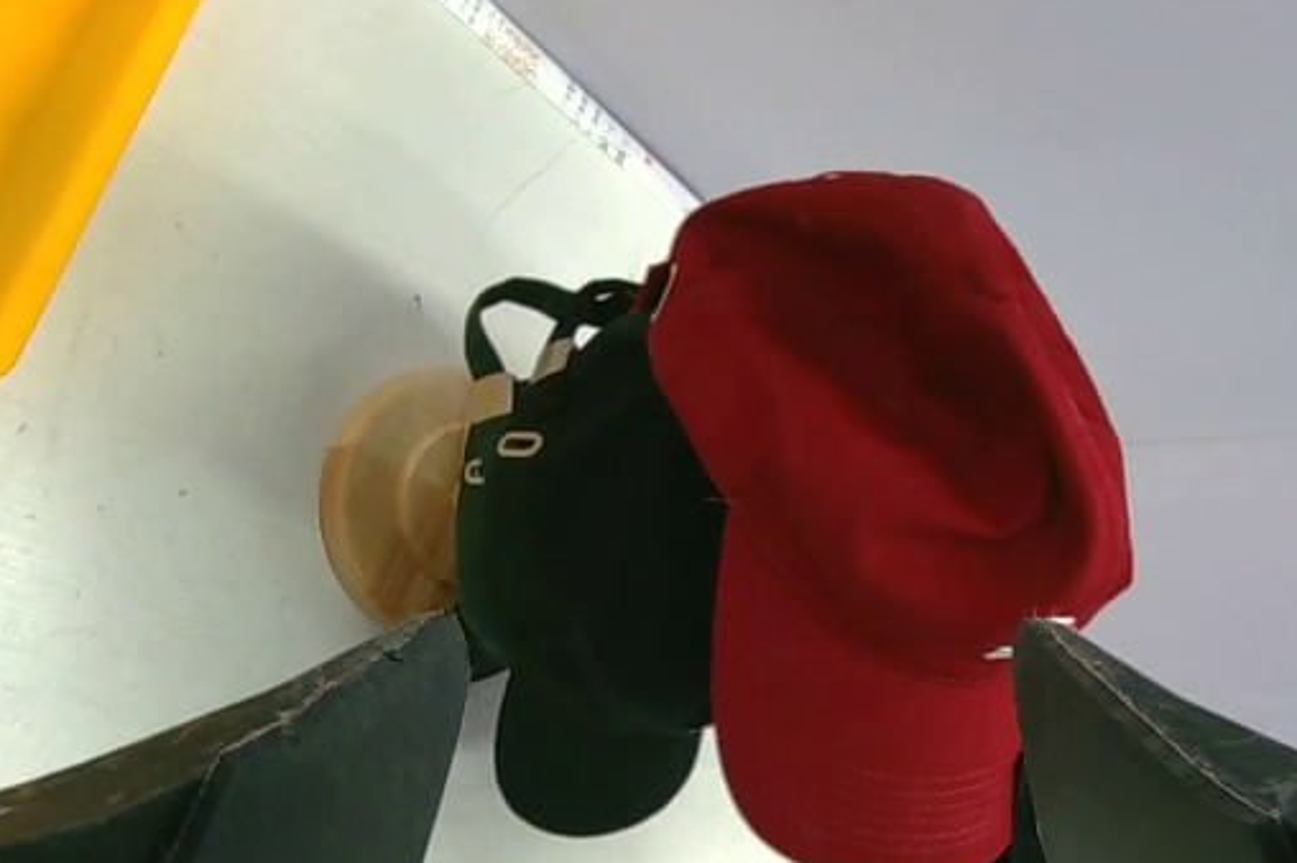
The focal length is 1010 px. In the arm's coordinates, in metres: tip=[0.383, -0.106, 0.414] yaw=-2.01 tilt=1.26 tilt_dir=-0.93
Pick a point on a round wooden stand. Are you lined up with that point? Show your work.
Round wooden stand: pixel (391, 499)
Where the gripper would land, going straight down: left of the picture
Gap right in the picture: about 0.193 m
Gap up in the picture: about 0.072 m
Picture right, in the arm's axes = (cos(yaw), sin(yaw)) = (cos(-2.01), sin(-2.01)) = (-0.425, -0.905)
Picture up, in the arm's axes = (-sin(yaw), cos(yaw)) = (0.905, -0.425)
Move = gap right * picture right + gap up * picture up = 0.193 * (-0.425, -0.905) + 0.072 * (0.905, -0.425) = (-0.017, -0.205) m
Target = tip + move = (0.383, -0.106) + (-0.017, -0.205) = (0.366, -0.311) m
Distance to move = sqrt((-0.017)^2 + (-0.205)^2) = 0.206 m
Lined up (within 0.02 m)? 0.206 >= 0.02, so no
